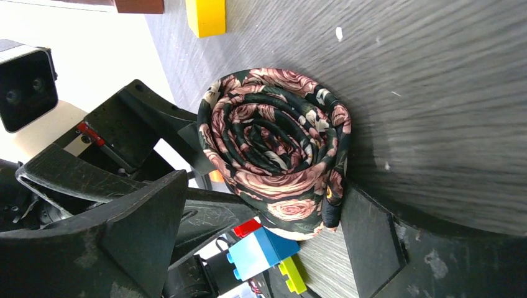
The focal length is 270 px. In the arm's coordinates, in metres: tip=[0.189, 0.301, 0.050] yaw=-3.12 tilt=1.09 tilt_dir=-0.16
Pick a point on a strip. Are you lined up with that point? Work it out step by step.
Strip: pixel (275, 121)
Going straight down, the gripper lands at: (319, 156)
Offset right in the image ≈ -0.013 m
Offset up in the image ≈ 0.025 m
Image right, in the arm's axes = (cos(yaw), sin(yaw)) = (cos(-3.12), sin(-3.12)) = (-1.000, -0.022)
Image up, in the arm's axes = (-sin(yaw), cos(yaw)) = (0.022, -1.000)
Move = offset right × image right + offset up × image up = -0.013 × (-1.000, -0.022) + 0.025 × (0.022, -1.000) = (0.014, -0.025) m
Goal = tip + move = (0.189, 0.301) + (0.014, -0.025) = (0.203, 0.276) m
Length of the move = √(0.014² + (-0.025)²) = 0.029 m
Lined up (within 0.02 m)? 0.029 ≥ 0.02, so no
